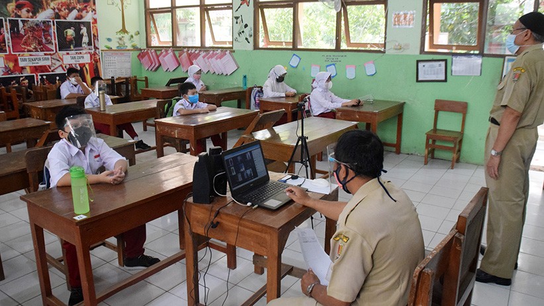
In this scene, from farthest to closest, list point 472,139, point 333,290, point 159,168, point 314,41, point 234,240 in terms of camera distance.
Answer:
1. point 314,41
2. point 472,139
3. point 159,168
4. point 234,240
5. point 333,290

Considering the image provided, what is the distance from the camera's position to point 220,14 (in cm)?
722

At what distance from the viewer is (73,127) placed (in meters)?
2.42

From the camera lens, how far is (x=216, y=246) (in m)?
2.80

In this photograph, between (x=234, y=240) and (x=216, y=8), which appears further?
(x=216, y=8)

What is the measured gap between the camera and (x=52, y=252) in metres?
3.02

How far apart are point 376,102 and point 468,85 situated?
1.13m

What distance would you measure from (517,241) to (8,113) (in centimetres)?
626

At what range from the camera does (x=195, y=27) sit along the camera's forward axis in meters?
7.59

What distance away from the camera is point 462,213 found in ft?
4.72

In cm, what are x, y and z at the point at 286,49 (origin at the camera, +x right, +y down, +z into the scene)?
(23, -160, 654)

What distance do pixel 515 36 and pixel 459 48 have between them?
297cm

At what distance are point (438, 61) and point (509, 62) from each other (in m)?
0.79

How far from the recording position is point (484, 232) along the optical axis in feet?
11.1

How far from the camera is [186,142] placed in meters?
4.77

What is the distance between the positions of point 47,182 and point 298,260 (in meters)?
1.65

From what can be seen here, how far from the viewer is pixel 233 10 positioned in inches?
274

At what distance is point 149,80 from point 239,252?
20.6 feet

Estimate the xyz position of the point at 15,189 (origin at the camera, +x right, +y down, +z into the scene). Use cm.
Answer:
(-172, 24, 285)

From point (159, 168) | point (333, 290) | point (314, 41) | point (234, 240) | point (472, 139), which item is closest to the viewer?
point (333, 290)

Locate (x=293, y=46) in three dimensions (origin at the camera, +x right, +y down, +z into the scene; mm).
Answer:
(329, -1628, 6488)

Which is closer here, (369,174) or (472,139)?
(369,174)

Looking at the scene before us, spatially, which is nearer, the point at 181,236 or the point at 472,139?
the point at 181,236
